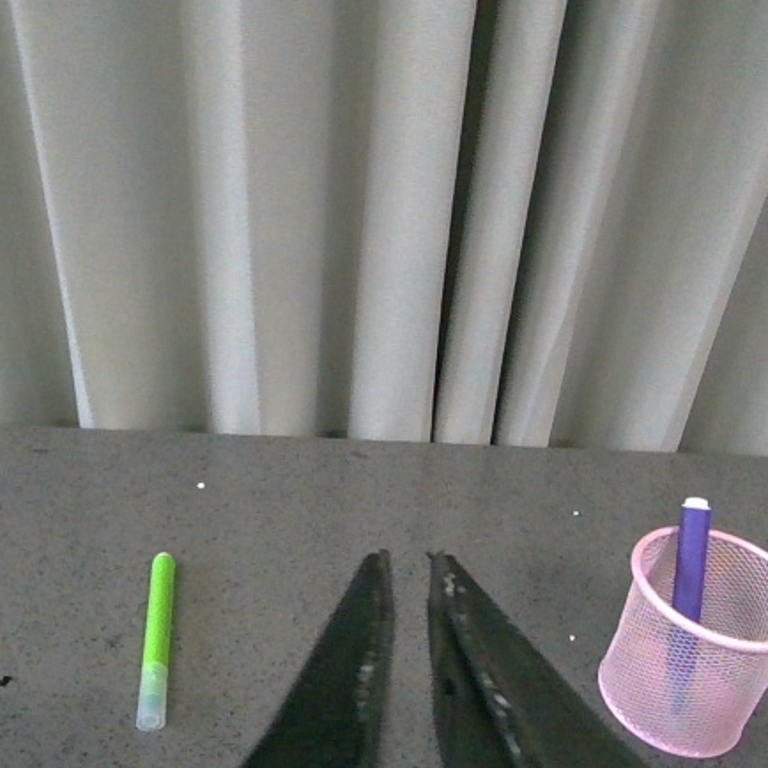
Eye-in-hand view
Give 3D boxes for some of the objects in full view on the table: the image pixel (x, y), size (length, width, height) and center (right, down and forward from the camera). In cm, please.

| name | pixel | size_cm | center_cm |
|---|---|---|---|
| green marker | [151, 715] | [12.8, 1.5, 1.5] | [-13.9, 15.5, 42.0] |

